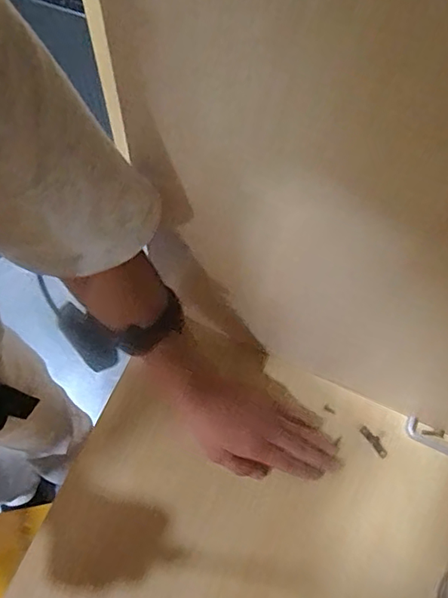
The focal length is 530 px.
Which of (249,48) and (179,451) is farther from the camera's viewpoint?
(179,451)

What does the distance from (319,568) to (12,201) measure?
471 millimetres

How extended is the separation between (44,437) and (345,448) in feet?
1.482

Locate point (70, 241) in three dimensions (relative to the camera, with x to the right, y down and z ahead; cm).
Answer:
(-10.0, -3.7, 33.8)

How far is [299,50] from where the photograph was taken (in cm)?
25.2

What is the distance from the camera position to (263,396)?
586 mm

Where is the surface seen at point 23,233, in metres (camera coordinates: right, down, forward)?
(-0.125, -0.040, 0.322)

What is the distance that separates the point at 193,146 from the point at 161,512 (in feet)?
1.308

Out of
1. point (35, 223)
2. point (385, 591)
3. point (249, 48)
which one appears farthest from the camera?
point (385, 591)

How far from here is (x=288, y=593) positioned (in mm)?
536

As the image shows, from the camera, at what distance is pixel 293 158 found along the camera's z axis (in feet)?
1.035

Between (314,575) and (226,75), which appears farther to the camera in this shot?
(314,575)

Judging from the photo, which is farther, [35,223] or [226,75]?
[35,223]

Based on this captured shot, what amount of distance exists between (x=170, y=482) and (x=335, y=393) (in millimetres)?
212

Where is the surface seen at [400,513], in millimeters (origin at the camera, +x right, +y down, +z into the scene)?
(184, 226, 571)

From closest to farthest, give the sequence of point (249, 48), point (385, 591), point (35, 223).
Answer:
point (249, 48) < point (35, 223) < point (385, 591)

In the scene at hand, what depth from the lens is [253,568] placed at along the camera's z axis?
545 mm

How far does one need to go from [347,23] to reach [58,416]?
703mm

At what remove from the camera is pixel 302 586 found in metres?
0.538

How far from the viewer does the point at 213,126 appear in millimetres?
315

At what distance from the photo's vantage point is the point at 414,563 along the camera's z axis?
55.1cm

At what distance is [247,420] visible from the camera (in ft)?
1.814

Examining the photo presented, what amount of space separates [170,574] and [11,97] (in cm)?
48.8
